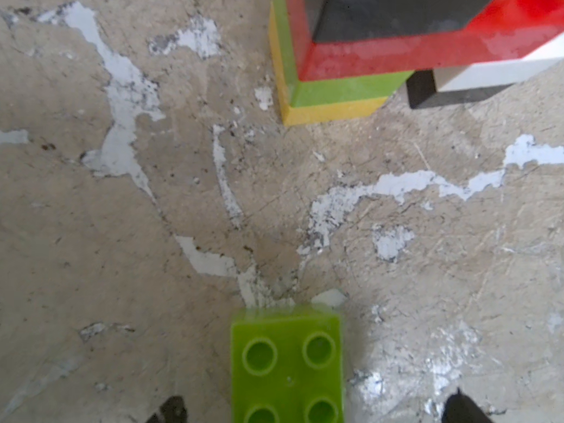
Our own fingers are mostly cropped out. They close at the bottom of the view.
### Give me the side offset to the lime-green square plastic brick, measured from the fingertips.
left by 0.4 inches

### Report the depth value at the lime-green square plastic brick.
A. 2.7 inches B. 4.0 inches C. 6.0 inches D. 1.8 inches
B.

